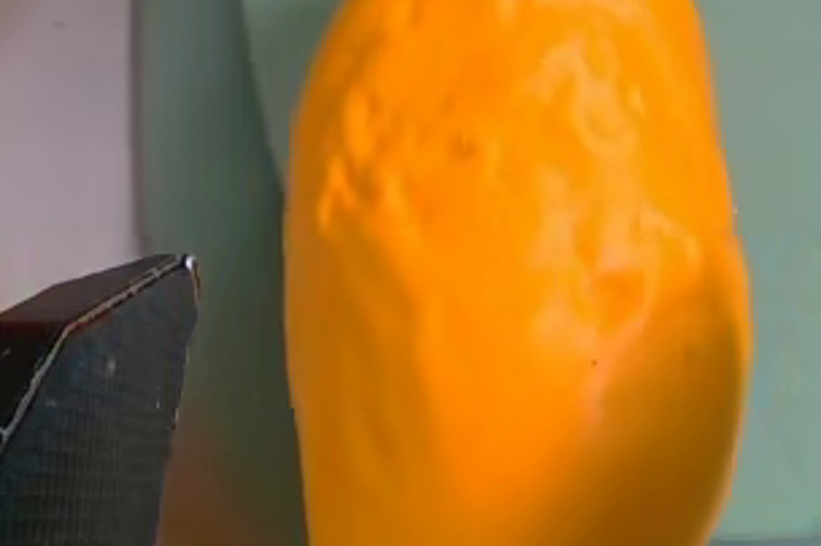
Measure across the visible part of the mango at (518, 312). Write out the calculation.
Real span ≈ 5.2 cm
Edge pixels: (288, 341), (749, 285)
Span in the image = √((749 - 288)² + (341 - 285)²) = 464 px
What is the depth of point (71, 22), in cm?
18.4
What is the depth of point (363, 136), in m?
0.116
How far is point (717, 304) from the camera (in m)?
0.115
